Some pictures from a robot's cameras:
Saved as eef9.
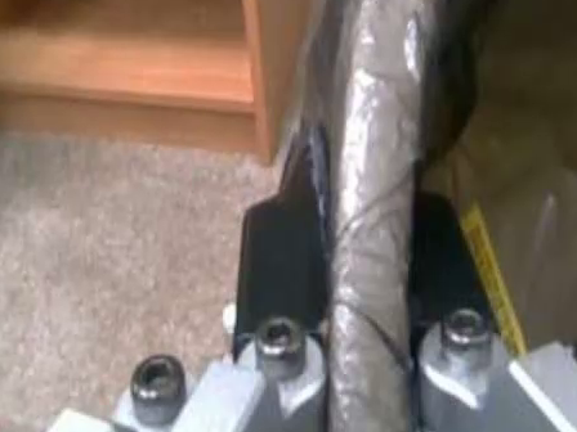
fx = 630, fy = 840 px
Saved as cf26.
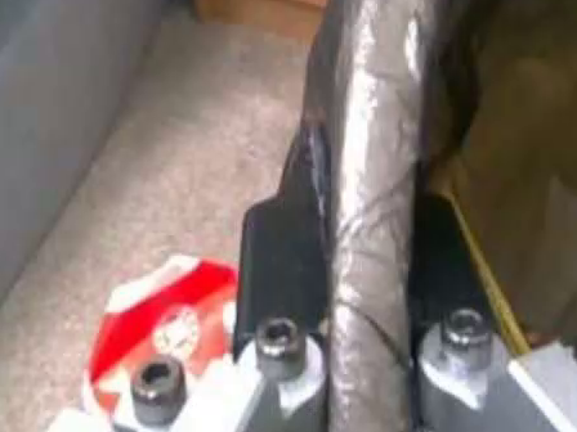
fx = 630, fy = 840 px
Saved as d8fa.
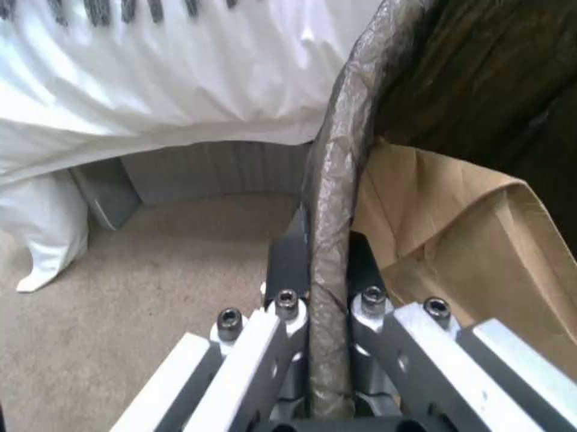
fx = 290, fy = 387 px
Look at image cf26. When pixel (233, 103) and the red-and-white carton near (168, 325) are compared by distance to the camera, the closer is the red-and-white carton near (168, 325).
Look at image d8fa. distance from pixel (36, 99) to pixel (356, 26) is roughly 49.4 cm
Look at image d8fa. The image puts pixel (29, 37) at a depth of 42.1 cm.
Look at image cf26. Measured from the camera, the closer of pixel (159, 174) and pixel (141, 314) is pixel (141, 314).
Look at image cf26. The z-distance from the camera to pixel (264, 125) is 72.9 cm.
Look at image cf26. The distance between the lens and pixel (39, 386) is 55.7 cm.
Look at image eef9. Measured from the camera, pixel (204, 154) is 72.3 cm away.
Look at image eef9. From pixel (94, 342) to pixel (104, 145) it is 21.2 cm.
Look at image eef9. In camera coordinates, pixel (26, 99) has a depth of 73.0 cm.
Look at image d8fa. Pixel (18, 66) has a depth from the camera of 44.0 cm.
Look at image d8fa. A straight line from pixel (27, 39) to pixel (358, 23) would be 46.6 cm long.
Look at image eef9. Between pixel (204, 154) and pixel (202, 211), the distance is 6.7 cm.
